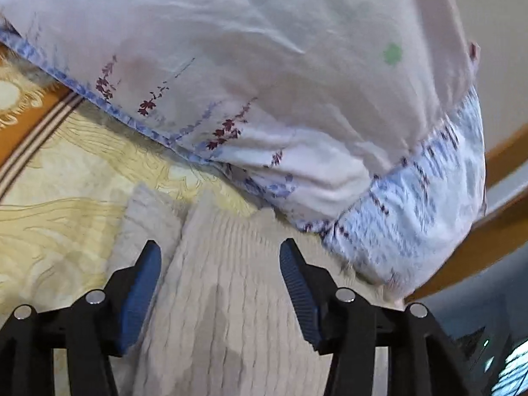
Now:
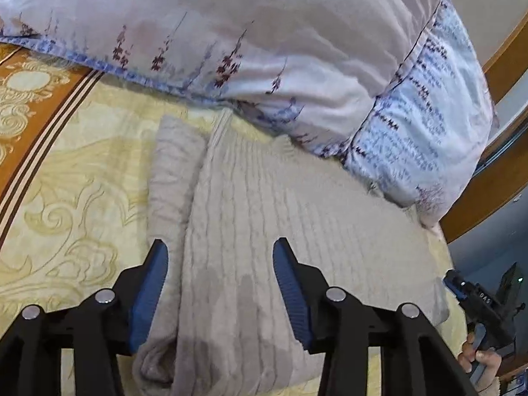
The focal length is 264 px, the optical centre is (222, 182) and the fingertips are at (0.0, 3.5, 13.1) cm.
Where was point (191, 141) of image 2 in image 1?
[165, 225]
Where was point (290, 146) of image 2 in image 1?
[274, 220]
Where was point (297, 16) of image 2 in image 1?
[324, 90]
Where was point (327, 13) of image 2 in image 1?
[357, 93]
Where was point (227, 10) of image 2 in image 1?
[245, 67]
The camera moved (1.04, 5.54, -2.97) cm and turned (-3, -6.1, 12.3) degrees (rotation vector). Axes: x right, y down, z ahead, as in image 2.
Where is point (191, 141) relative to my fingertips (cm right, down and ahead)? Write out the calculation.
Same point in image 1: (165, 225)
Lens distortion: small
Without the rotation = (165, 225) rotated by (3, 6.1, -12.3) degrees = (203, 218)
Parallax in y = 218 - 141 = 77 px
Pixels from centre = 218 - 182 = 36 px
Depth = (focal length · move down - pixels from centre · move ahead) / parallax = (264 · 5.54 - 36 · (-2.97)) / 77 = (1462.56 - (-106.92)) / 77 = 1569.48 / 77 = 20.4 cm
Right of the camera = (x - centre x) · depth / focal length = (191 - 222) · 20.4 / 264 = -2.4 cm
Down from the camera = (y - centre y) · depth / focal length = (141 - 182) · 20.4 / 264 = -3.2 cm
Offset = (right, down, depth) - fingertips = (-2.4, -3.2, 20.4) - (0.0, 3.5, 13.1) = (-2.4, -6.7, 7.3) cm
Between the fingers? no
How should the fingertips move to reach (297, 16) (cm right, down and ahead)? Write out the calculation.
Same point in image 1: (324, 90)
Lens distortion: too large to triangulate
Estimated depth ≈ 20.3 cm
Right of the camera ≈ 7.1 cm
Down from the camera ≈ -15.4 cm
Offset = (right, down, depth) - fingertips = (7.1, -15.4, 20.3) - (0.0, 3.5, 13.1) = (7.1, -18.9, 7.2) cm
Between the fingers? no
